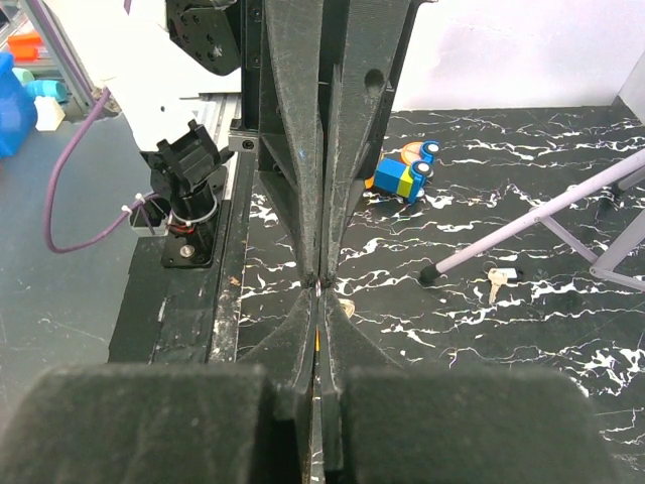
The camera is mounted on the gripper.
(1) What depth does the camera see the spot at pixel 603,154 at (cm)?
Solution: 66.7
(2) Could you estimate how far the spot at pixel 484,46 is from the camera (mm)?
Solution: 707
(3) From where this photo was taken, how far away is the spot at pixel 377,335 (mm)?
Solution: 475
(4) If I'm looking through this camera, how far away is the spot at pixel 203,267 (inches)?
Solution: 21.3
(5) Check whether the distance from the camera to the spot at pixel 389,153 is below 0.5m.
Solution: no
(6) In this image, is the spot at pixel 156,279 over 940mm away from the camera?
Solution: no
